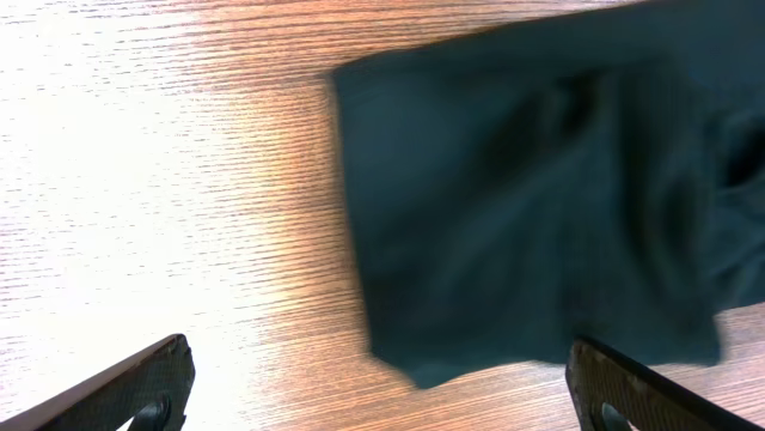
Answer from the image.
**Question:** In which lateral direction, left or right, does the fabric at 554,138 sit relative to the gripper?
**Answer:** right

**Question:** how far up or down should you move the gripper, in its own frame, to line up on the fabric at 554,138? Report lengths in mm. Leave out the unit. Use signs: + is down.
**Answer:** -23

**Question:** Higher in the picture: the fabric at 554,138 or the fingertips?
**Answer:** the fabric at 554,138

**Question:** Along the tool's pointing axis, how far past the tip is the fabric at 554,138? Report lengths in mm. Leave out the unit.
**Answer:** 119

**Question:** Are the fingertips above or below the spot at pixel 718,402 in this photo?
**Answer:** above

